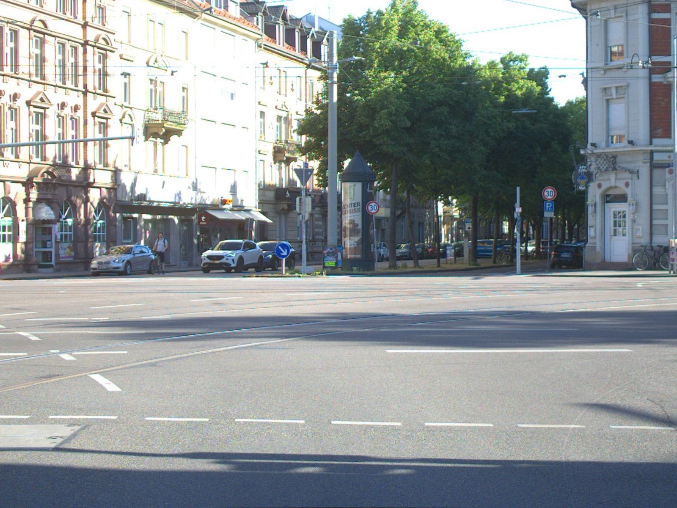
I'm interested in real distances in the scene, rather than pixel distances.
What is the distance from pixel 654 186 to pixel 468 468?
165ft

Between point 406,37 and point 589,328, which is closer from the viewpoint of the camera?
point 589,328

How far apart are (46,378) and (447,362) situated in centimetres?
442

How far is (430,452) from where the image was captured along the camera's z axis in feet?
31.9

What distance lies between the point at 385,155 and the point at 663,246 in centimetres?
1729

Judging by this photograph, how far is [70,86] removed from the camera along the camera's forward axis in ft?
232

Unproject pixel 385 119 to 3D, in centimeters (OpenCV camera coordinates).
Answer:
(219, -619, 6719)

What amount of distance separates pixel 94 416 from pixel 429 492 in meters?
3.53

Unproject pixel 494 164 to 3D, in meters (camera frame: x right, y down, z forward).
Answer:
(8.07, -4.57, 74.97)

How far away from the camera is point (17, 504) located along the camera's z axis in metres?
7.63

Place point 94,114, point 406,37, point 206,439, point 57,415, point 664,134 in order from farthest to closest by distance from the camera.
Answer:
point 94,114 > point 406,37 > point 664,134 > point 57,415 > point 206,439

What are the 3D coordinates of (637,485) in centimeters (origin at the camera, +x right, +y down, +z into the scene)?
(180, 138, 871)

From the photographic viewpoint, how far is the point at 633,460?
9470 millimetres

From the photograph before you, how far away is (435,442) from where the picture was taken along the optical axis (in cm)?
1023

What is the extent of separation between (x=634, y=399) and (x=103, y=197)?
206 ft

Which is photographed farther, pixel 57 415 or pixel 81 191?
pixel 81 191

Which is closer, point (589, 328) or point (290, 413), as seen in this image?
point (290, 413)

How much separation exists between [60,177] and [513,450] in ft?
199

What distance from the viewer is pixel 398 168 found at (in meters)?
74.7

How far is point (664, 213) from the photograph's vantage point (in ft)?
189

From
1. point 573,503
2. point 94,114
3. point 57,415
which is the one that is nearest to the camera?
point 573,503

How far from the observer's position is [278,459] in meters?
9.18

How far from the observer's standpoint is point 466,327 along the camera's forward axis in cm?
2094
